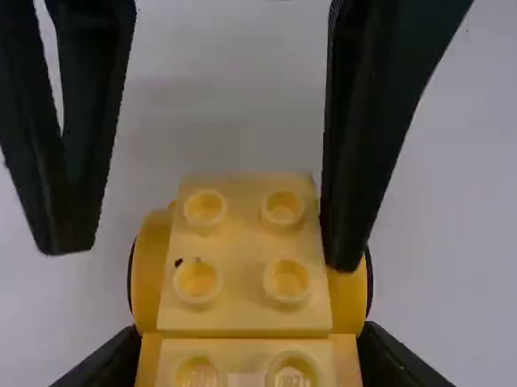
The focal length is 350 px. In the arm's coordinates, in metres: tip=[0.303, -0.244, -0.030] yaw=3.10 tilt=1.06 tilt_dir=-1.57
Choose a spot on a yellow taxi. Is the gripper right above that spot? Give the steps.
Yellow taxi: at (245, 268)
Going straight down, the gripper lands at: (250, 343)
Gap right in the picture ≈ 0.002 m
Gap up in the picture ≈ 0.006 m
Picture right, in the arm's axes = (cos(yaw), sin(yaw)) = (cos(3.10), sin(3.10)) = (-0.999, 0.042)
Picture up, in the arm's axes = (-sin(yaw), cos(yaw)) = (-0.042, -0.999)
Move = gap right * picture right + gap up * picture up = 0.002 * (-0.999, 0.042) + 0.006 * (-0.042, -0.999) = (-0.002, -0.006) m
New position = tip + move = (0.303, -0.244) + (-0.002, -0.006) = (0.301, -0.250) m
Distance to move = sqrt((-0.002)^2 + (-0.006)^2) = 0.006 m
Lined up (within 0.02 m)? 0.006 < 0.02, so yes
